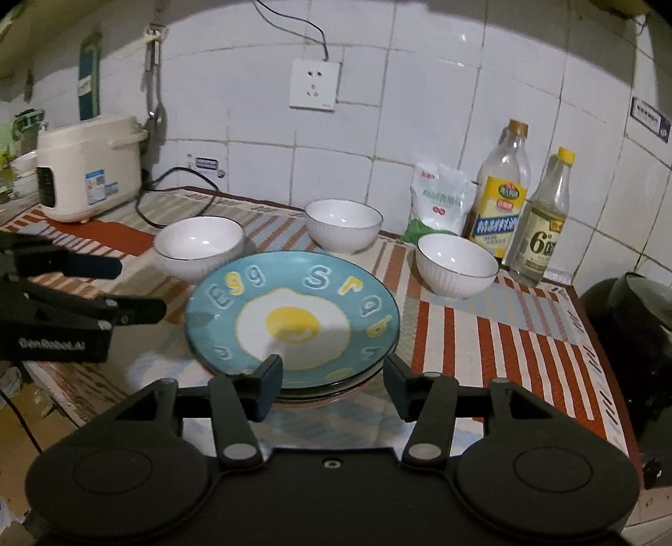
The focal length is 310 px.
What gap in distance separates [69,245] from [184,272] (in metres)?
0.34

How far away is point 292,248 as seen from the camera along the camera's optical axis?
1.559 feet

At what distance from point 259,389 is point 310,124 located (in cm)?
52.7

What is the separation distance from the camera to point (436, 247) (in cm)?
43.9

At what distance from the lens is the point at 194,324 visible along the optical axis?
0.851ft

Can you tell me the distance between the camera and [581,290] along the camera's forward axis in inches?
19.58

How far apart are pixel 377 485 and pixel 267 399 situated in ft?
0.23

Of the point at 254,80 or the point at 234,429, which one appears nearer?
the point at 234,429

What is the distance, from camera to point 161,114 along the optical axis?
56.0 cm

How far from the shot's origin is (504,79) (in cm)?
36.3

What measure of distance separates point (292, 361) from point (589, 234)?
58.1cm

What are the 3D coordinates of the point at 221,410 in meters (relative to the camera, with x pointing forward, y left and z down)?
(0.074, 0.029, 0.031)

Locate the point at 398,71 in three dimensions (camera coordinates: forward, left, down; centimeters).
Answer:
(41.4, -11.1, -36.2)

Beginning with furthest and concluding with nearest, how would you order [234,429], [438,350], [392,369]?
1. [438,350]
2. [392,369]
3. [234,429]

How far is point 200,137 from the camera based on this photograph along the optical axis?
57.9 centimetres

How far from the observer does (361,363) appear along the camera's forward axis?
24.6cm

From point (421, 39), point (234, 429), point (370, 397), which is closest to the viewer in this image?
point (234, 429)

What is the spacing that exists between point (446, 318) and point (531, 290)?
229 mm

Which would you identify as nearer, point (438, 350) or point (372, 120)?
point (438, 350)

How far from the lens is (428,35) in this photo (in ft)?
1.19

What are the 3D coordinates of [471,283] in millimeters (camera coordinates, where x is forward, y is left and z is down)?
(357, -171, -10)

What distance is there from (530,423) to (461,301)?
37.5 cm

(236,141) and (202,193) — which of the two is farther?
(202,193)
